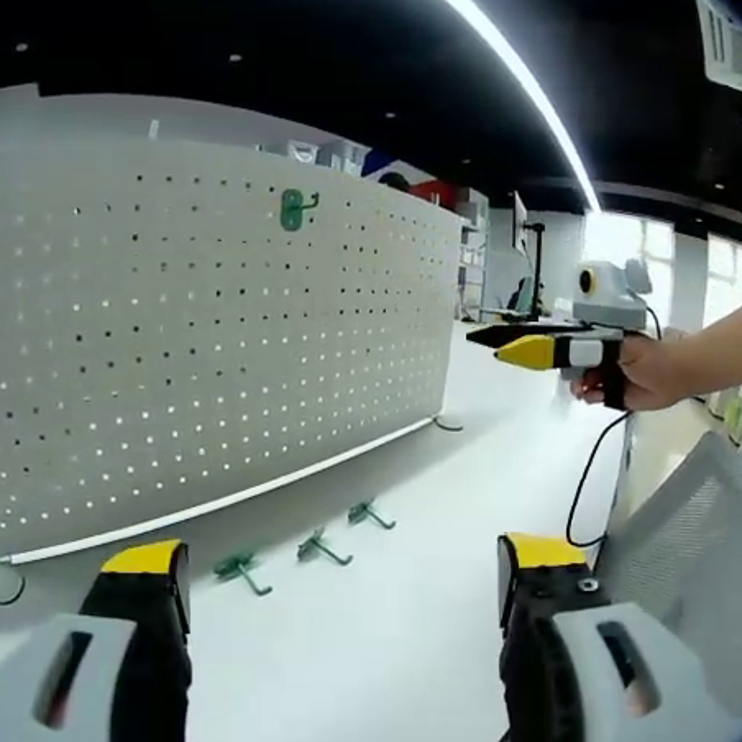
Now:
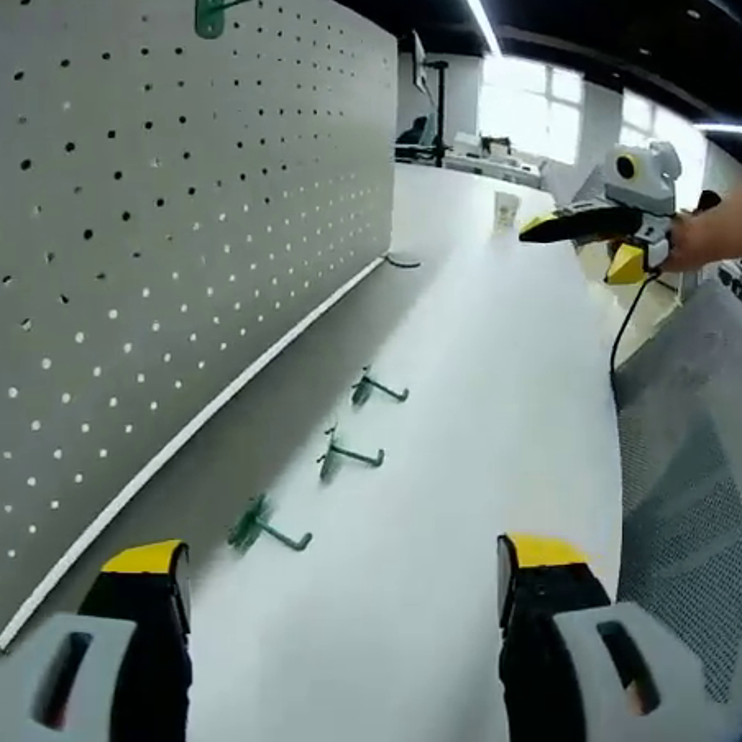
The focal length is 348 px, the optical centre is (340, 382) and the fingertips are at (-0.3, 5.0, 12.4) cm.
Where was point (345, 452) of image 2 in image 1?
[324, 549]
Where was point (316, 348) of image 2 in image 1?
[338, 478]
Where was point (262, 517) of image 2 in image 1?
[245, 567]
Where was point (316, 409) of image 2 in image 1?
[315, 517]
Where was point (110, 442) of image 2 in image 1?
[143, 488]
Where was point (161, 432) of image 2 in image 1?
[182, 500]
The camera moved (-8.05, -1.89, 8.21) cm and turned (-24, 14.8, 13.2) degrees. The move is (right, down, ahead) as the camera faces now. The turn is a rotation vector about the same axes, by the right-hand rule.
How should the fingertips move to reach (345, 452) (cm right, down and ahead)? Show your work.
Same point in image 1: (324, 549)
Lens distortion: small
With the camera's turn undone = (324, 549) rotated by (24, -14.8, -13.2) degrees = (257, 404)
Parallax in x = 257 − 345 = -88 px
Pixels from centre = 257 − 340 = -83 px
Depth = (focal length × move right − pixels from centre × move ahead) / parallax = (348 × (-8.05) − (-83) × 8.21) / (-88) = (-2801.4 − (-681.43)) / (-88) = -2119.97 / (-88) = 24.1 cm
Right of the camera = (x − centre x) × depth / focal length = (345 − 340) × 24.1 / 348 = 0.3 cm
Down from the camera = (y − centre y) × depth / focal length = (452 − 382) × 24.1 / 348 = 4.8 cm
Offset = (right, down, depth) − fingertips = (0.3, 4.8, 24.1) − (-0.3, 5.0, 12.4) = (0.6, -0.2, 11.7) cm
Would closing now pinch that exact spot? no
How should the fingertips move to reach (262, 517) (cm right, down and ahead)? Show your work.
Same point in image 1: (245, 567)
Lens distortion: too large to triangulate
Estimated depth ≈ 21.5 cm
Right of the camera ≈ -5.2 cm
Down from the camera ≈ 9.0 cm
Offset = (right, down, depth) − fingertips = (-5.2, 9.0, 21.5) − (-0.3, 5.0, 12.4) = (-4.9, 4.0, 9.1) cm
Would closing now pinch that exact spot? no
